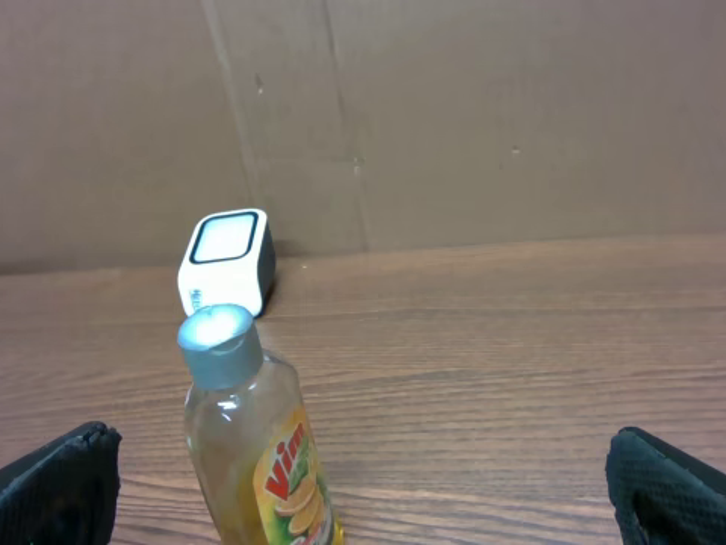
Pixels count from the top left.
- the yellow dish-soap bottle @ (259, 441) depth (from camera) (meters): 0.215
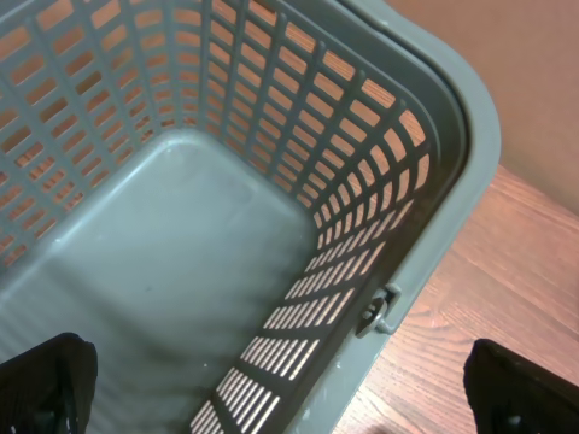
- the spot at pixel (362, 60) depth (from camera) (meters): 0.253
